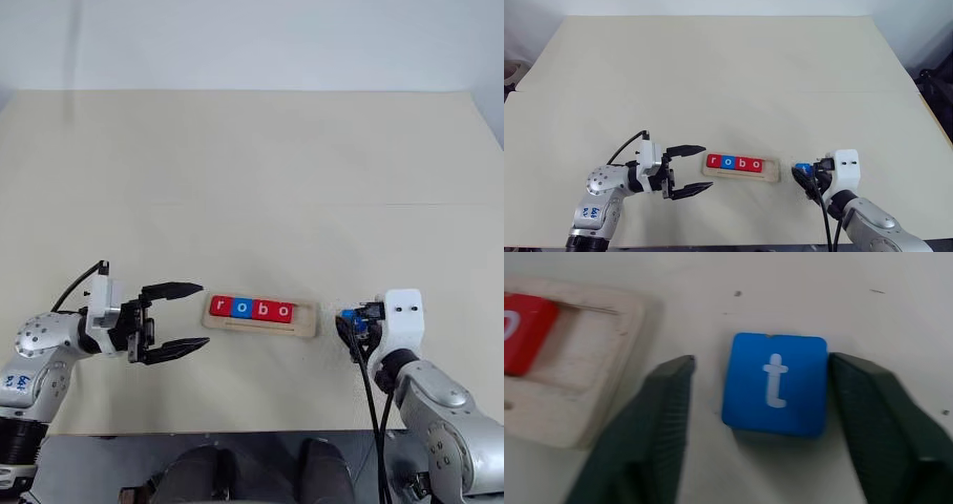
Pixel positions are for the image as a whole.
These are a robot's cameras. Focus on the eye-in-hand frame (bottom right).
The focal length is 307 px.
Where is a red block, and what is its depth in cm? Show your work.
Position in the image: (523, 332)
Edges: (532, 295), (532, 363)
Span in pixels = 363 - 295 = 68 px
Actual span ≈ 2.9 cm
Depth = focal length · actual span / span in pixels = 307 · 2.9 / 68 = 13.1 cm
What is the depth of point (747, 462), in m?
0.107
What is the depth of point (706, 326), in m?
0.128
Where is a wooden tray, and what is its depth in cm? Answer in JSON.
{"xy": [577, 371], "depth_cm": 11.9}
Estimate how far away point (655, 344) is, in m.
0.127
